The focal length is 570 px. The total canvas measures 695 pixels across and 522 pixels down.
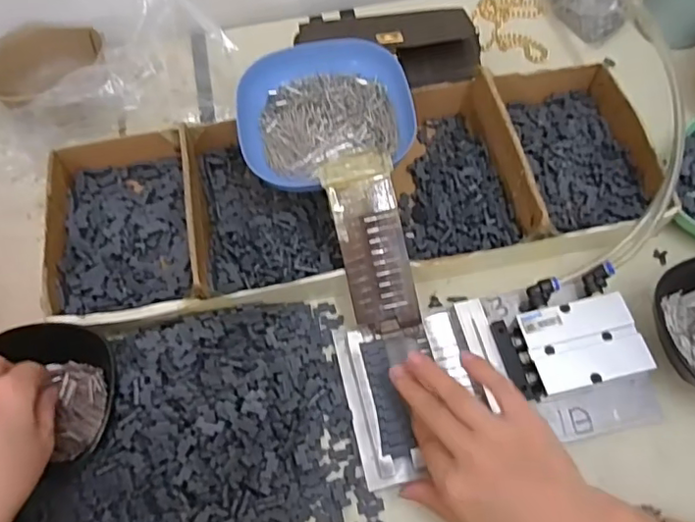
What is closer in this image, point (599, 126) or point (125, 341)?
point (125, 341)

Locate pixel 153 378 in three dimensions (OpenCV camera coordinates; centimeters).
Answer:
(-13.9, 8.4, 41.2)

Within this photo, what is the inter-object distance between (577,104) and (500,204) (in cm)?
15.0

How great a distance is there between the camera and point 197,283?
16.52 inches

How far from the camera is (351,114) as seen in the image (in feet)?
1.61

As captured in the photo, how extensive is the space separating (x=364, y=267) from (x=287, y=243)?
0.274 feet

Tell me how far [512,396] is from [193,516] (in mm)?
228

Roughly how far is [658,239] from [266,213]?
0.34 meters

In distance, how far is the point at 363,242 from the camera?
432mm

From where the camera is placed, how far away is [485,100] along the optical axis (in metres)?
0.49

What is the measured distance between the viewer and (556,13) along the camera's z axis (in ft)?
2.03

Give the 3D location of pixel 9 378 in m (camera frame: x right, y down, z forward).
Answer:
(-0.204, 0.071, 0.347)

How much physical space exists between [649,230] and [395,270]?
193 mm

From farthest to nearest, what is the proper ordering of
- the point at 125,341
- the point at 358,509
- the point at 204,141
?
the point at 204,141 > the point at 125,341 > the point at 358,509

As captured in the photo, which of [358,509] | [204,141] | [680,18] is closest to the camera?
[358,509]

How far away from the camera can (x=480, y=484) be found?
13.01 inches

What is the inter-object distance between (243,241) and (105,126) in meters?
0.20

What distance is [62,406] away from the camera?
1.386 ft

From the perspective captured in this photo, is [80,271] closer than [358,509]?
No

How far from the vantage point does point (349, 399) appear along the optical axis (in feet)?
1.40

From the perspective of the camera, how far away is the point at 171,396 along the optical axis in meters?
0.40

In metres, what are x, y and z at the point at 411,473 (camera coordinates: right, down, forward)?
(0.044, 0.147, 0.398)

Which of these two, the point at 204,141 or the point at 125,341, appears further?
the point at 204,141
